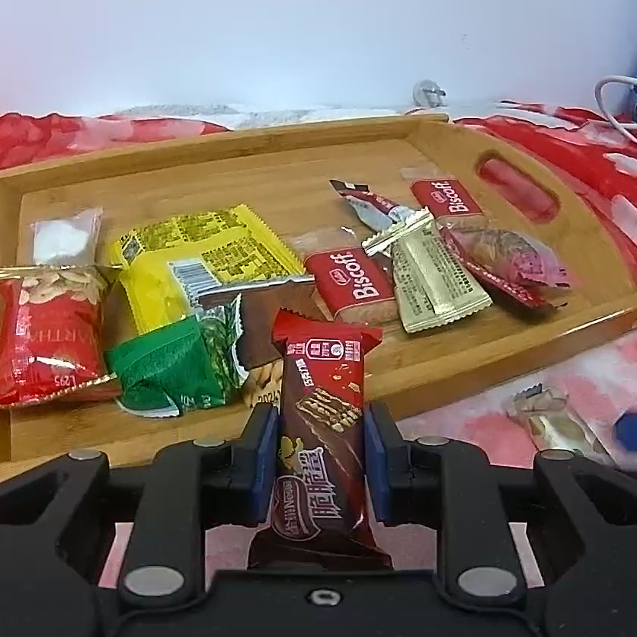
Input: Pushing it toward the image centre, which direction does the yellow packet at [173, 261] go: right or left?
Output: right
Input: Turn the image a quarter turn counterclockwise. Which of the green packet at [181, 368] or the yellow packet at [173, 261] would then be further right?
Output: the green packet
Input: Facing the lens head-on, would the green packet at [181, 368] be off to your left or right?
Output: right
